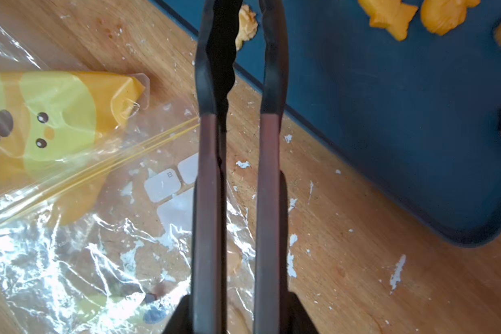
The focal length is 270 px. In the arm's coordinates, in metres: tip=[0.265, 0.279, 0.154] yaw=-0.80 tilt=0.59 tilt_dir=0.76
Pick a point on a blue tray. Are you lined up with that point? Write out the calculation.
Blue tray: pixel (406, 104)
Going straight down, the gripper lands at: (241, 308)
Gap right in the picture ≈ 0.143 m
Gap up in the picture ≈ 0.108 m
Picture right, in the arm's axes = (cos(yaw), sin(yaw)) = (cos(-0.80), sin(-0.80)) = (0.697, -0.717)
Picture up, in the arm's axes = (-sin(yaw), cos(yaw)) = (0.717, 0.697)
Move = gap right × picture right + gap up × picture up = 0.143 × (0.697, -0.717) + 0.108 × (0.717, 0.697) = (0.177, -0.027) m
Target = tip + move = (0.265, 0.279) + (0.177, -0.027) = (0.442, 0.252) m
Distance to move = √(0.177² + (-0.027)²) = 0.179 m
Lined up (within 0.02 m)? 0.179 ≥ 0.02, so no
